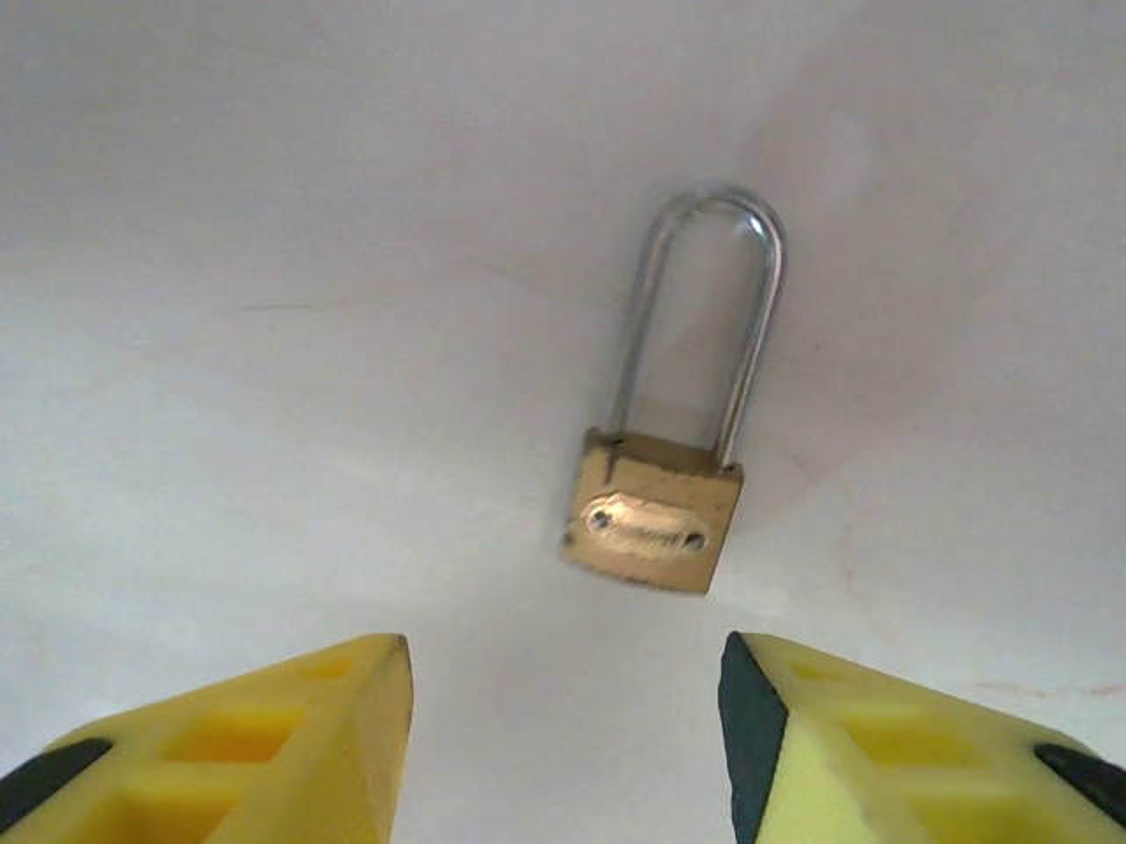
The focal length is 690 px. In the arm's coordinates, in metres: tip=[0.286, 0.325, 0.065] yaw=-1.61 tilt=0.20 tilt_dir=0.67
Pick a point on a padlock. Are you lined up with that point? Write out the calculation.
Padlock: pixel (655, 510)
Where the gripper would land: (596, 537)
Offset right in the picture ≈ 0.011 m
Offset up in the picture ≈ 0.006 m
Picture right, in the arm's axes = (cos(yaw), sin(yaw)) = (cos(-1.61), sin(-1.61)) = (-0.039, -0.999)
Picture up, in the arm's axes = (-sin(yaw), cos(yaw)) = (0.999, -0.039)
Move = offset right × picture right + offset up × picture up = 0.011 × (-0.039, -0.999) + 0.006 × (0.999, -0.039) = (0.006, -0.011) m
Target = tip + move = (0.286, 0.325) + (0.006, -0.011) = (0.292, 0.314) m
Length of the move = √(0.006² + (-0.011)²) = 0.013 m
Lined up (within 0.02 m)? 0.013 < 0.02, so yes
